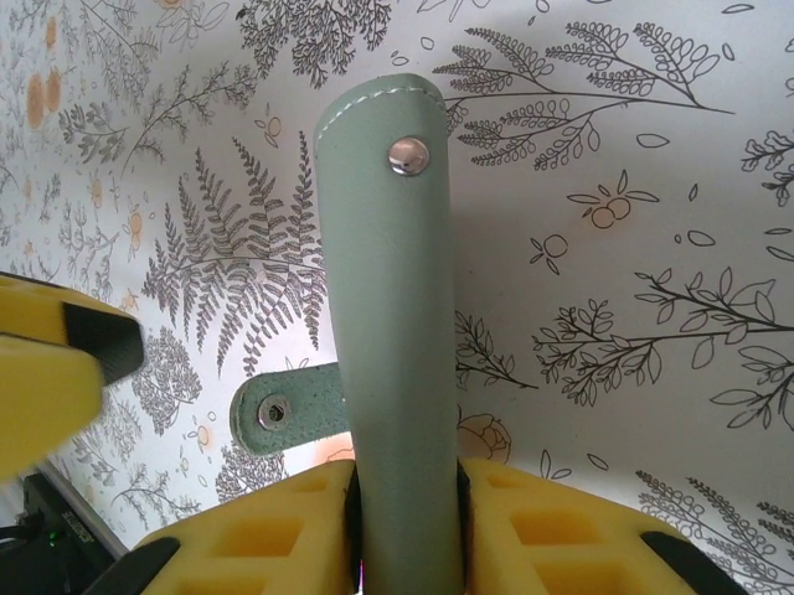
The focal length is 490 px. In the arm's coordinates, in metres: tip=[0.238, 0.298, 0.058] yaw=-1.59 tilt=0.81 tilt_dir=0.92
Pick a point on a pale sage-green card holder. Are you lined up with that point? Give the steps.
Pale sage-green card holder: pixel (391, 285)
Spot straight below the gripper: (513, 430)
Offset right in the picture ≈ 0.015 m (measured in the arm's xy plane; from this camera angle, the point appears left of the landing spot)
Offset up in the picture ≈ 0.037 m
Picture right, in the arm's axes = (cos(yaw), sin(yaw)) = (cos(-1.59), sin(-1.59)) = (-0.019, -1.000)
Picture up, in the arm's axes = (-sin(yaw), cos(yaw)) = (1.000, -0.019)
Move = offset right × picture right + offset up × picture up = 0.015 × (-0.019, -1.000) + 0.037 × (1.000, -0.019) = (0.037, -0.016) m
Target = tip + move = (0.238, 0.298) + (0.037, -0.016) = (0.275, 0.282) m
Distance to move = √(0.037² + (-0.016)²) = 0.040 m
Lined up (within 0.02 m)? 0.040 ≥ 0.02, so no
